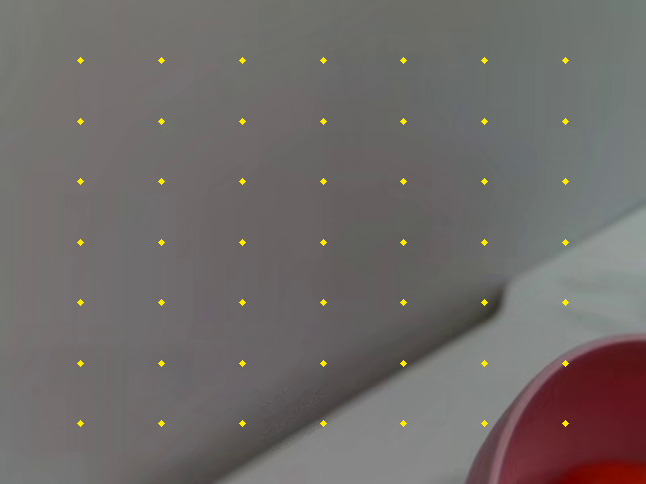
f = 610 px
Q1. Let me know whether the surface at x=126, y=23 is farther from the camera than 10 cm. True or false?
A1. true

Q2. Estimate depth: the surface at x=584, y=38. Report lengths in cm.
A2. The camera is 43.5 cm from the surface at x=584, y=38.

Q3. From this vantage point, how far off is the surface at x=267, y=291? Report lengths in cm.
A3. Roughly 36.1 cm from the viewpoint.

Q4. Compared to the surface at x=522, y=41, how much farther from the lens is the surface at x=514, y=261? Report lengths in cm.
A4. My estimate is 11.4 cm.

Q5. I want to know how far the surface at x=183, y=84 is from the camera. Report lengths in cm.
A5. The surface at x=183, y=84 sits about 27.4 cm away.

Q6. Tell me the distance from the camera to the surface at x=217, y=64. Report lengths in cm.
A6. It's about 27.9 cm away.

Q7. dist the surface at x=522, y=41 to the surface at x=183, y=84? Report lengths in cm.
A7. Roughly 23.4 cm in a straight line.

